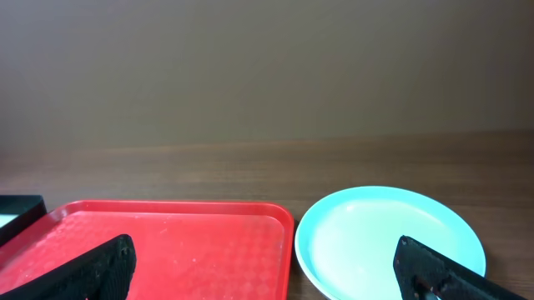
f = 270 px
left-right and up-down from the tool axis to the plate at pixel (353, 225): 113 mm right, 163 mm down.
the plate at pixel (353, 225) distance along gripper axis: 205 mm.
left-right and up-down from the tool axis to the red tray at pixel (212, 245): 69 mm left, 189 mm down.
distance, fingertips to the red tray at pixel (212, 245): 280 mm.
